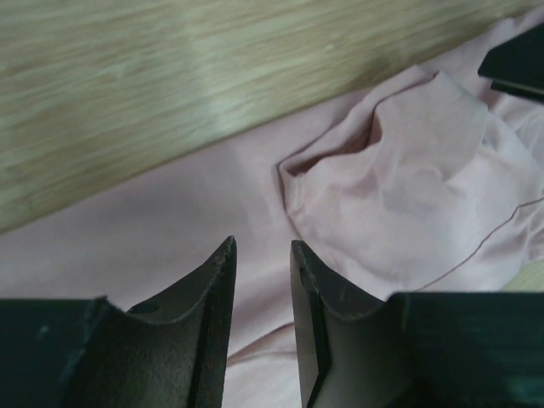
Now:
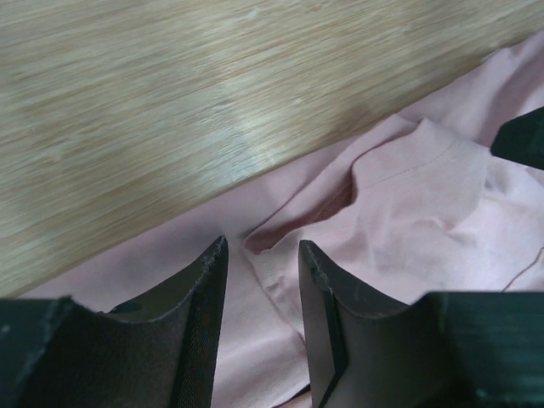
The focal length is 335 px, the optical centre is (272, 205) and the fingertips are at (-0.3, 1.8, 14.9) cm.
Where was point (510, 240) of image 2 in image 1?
[494, 196]
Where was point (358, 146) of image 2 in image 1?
[382, 90]
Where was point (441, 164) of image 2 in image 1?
[449, 115]
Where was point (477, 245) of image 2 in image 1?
[466, 197]
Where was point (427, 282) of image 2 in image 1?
[424, 225]
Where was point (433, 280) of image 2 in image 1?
[428, 224]
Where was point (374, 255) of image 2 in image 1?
[382, 195]
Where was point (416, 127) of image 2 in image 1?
[433, 78]
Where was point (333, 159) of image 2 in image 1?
[360, 100]
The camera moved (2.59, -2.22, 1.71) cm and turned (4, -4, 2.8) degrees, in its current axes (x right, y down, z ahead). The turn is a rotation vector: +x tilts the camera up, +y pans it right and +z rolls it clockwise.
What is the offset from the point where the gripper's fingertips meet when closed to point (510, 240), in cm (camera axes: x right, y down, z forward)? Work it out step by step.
Match in image 1: (494, 196)
Lens distortion: small
Without the rotation = (494, 196) rotated by (-4, 4, -2.8) degrees = (529, 208)
Parallax in y = 208 - 240 = -32 px
Pixels from centre = 208 - 205 = 3 px
Depth = (focal length · move down - pixels from centre · move ahead) / parallax = (335 · (-2.22) - 3 · 1.71) / (-32) = (-743.7 - 5.13) / (-32) = -748.83 / (-32) = 23.4 cm
Right of the camera ≈ 16.8 cm
Down from the camera ≈ 2.5 cm
Offset = (right, down, depth) - fingertips = (16.8, 2.5, 23.4) - (-0.3, 1.8, 14.9) = (17.1, 0.7, 8.5) cm
Would closing now pinch that exact spot? no
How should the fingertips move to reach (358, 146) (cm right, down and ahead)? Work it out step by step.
Match in image 1: (382, 90)
Lens distortion: small
Without the rotation = (382, 90) rotated by (-4, 4, -2.8) degrees = (401, 107)
Parallax in x = 401 - 358 = 43 px
Pixels from centre = 401 - 272 = 129 px
Depth = (focal length · move right - pixels from centre · move ahead) / parallax = (335 · 2.59 - 129 · 1.71) / 43 = (867.65 - 220.59) / 43 = 647.06 / 43 = 15.0 cm
Right of the camera = (x - centre x) · depth / focal length = (358 - 272) · 15.0 / 335 = 3.9 cm
Down from the camera = (y - centre y) · depth / focal length = (146 - 205) · 15.0 / 335 = -2.6 cm
Offset = (right, down, depth) - fingertips = (3.9, -2.6, 15.0) - (-0.3, 1.8, 14.9) = (4.2, -4.4, 0.1) cm
Would closing now pinch that exact spot? no
